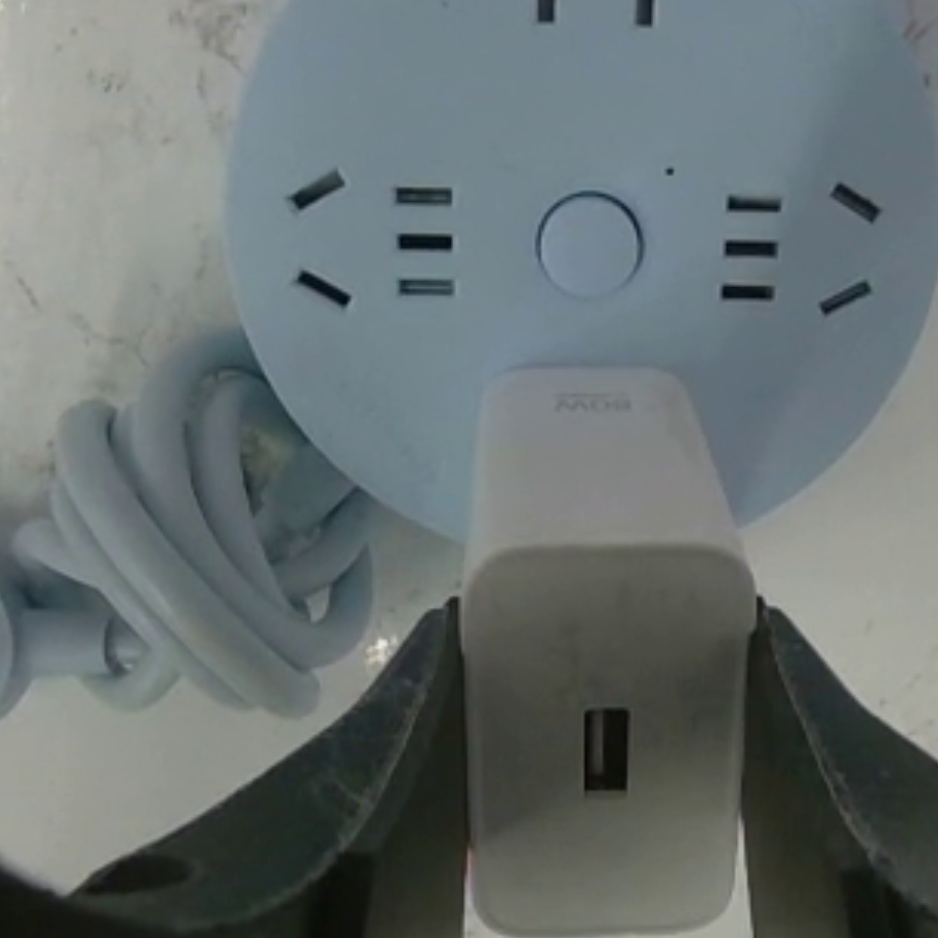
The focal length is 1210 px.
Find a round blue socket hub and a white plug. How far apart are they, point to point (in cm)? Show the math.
Round blue socket hub: pixel (588, 115), depth ≈ 16.2 cm
White plug: pixel (610, 592), depth ≈ 13.0 cm
Gap in the image plane ≈ 6.1 cm
Depth gap = 16.2 - 13.0 = 3.2 cm
Straight-line distance = √(gap in the image plane² + depth gap²) = √(6.1² + 3.2²) = 6.9 cm
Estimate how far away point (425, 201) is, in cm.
16.5
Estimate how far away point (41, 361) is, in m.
0.200
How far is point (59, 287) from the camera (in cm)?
19.5
